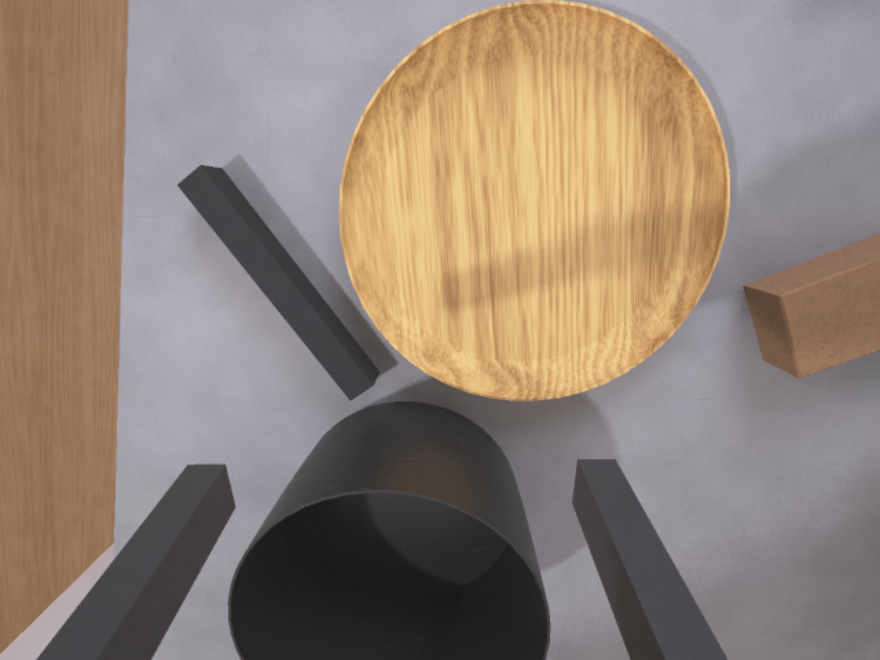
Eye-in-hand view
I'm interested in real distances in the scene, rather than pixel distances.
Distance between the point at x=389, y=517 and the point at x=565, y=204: 6.9 inches
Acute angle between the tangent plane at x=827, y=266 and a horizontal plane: 90°
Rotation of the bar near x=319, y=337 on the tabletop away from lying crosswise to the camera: 55°
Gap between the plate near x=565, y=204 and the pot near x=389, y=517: 0.7 inches
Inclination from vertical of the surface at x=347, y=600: 3°
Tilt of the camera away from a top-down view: 16°
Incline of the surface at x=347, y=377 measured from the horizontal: 0°
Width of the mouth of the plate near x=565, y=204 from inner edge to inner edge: 6.0 inches
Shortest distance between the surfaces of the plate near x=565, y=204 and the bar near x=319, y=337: 0.7 inches
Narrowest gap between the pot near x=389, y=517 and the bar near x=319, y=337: 0.4 inches
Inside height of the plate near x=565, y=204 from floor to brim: 0.5 inches
